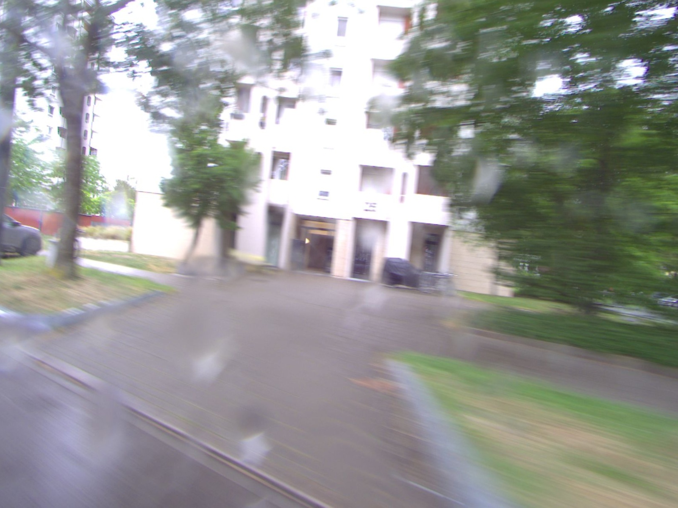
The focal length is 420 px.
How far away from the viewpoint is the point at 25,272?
9169 millimetres

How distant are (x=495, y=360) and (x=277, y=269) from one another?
15.5 m

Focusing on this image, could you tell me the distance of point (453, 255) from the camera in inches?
863

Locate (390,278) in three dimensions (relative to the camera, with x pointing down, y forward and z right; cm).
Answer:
(103, 1824, 229)

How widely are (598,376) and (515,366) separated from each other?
124 cm

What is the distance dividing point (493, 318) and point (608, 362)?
2.11m

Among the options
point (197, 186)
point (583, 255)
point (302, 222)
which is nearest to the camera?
point (583, 255)

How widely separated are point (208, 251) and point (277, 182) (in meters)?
4.79

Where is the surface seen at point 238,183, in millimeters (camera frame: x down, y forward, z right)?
(-2594, 16198, -3846)

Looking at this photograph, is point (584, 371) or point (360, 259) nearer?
point (584, 371)

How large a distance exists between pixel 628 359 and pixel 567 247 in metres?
2.38

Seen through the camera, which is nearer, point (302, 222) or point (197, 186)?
point (197, 186)

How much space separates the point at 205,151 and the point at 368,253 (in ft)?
33.6

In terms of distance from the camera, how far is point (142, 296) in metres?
8.56

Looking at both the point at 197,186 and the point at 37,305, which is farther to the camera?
the point at 197,186

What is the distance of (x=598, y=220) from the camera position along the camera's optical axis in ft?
25.7

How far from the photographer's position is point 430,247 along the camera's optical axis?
86.4 feet

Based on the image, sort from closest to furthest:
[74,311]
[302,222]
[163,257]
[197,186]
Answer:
[74,311] < [197,186] < [163,257] < [302,222]

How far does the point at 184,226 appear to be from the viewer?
55.7 feet

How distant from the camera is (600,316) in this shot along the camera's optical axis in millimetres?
7942

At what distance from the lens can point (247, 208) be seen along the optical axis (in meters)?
20.1

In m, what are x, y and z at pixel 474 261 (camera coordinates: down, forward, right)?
(0.40, 21.84, 7.14)

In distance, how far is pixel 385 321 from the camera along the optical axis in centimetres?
917
